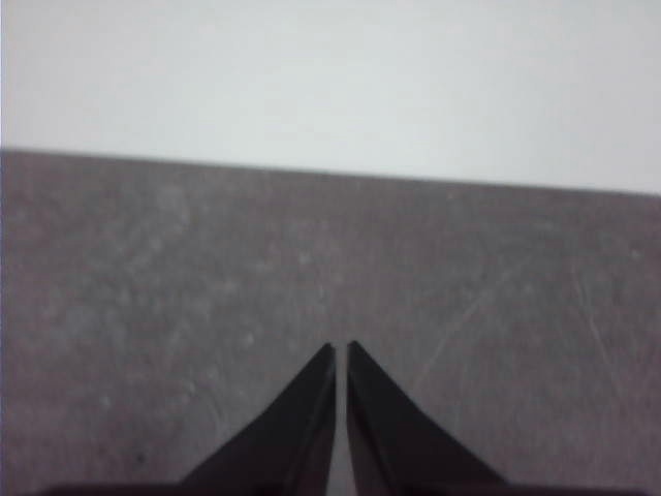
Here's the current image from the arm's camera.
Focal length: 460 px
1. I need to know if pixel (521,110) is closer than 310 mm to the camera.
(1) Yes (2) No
2
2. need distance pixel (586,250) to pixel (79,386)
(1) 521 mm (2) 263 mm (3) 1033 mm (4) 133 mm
1
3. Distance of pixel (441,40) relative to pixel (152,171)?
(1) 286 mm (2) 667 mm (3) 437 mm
3
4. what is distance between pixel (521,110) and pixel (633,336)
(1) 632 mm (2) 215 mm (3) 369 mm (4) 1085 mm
3
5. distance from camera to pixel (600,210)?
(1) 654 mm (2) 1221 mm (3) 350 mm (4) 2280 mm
1
